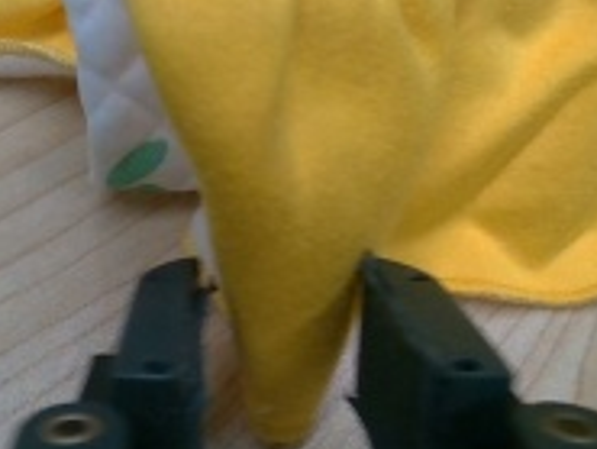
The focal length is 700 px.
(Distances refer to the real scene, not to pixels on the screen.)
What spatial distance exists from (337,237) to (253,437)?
0.05 m

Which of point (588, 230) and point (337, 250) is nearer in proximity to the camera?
point (337, 250)

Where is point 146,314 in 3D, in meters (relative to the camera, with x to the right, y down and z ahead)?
(-0.019, 0.011, 0.084)

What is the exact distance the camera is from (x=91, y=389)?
3.14 inches

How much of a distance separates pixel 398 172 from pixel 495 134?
0.05 meters

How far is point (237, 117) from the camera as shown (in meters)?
0.08

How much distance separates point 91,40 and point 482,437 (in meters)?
0.07

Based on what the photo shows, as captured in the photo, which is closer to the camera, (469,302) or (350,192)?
(350,192)

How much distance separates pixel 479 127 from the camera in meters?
0.14

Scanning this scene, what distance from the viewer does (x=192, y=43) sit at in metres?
0.08

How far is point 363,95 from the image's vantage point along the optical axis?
9.0cm

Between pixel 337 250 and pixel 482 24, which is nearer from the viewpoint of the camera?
pixel 337 250

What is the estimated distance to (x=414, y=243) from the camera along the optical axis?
0.13 m

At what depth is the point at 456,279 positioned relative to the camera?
127 mm

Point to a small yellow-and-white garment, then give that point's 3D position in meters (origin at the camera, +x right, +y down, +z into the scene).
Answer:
[508, 98], at (0.038, -0.023, 0.137)

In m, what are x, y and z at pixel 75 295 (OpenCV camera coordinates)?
(-0.042, 0.013, 0.127)

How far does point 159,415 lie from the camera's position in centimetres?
7.1
